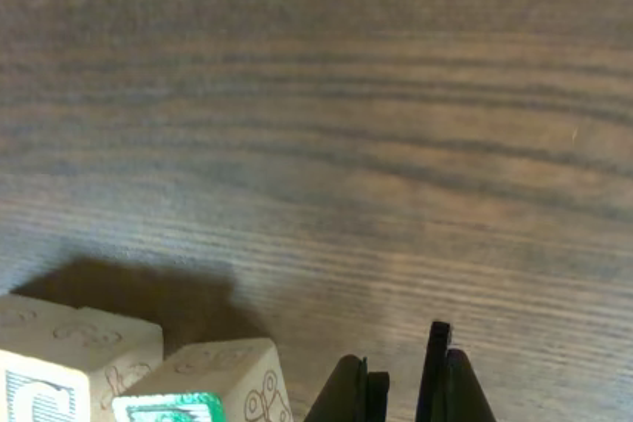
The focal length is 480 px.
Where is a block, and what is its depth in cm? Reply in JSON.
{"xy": [204, 415], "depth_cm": 11.0}
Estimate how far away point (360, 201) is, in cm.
12.4
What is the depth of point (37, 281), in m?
0.15
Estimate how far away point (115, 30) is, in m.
0.13
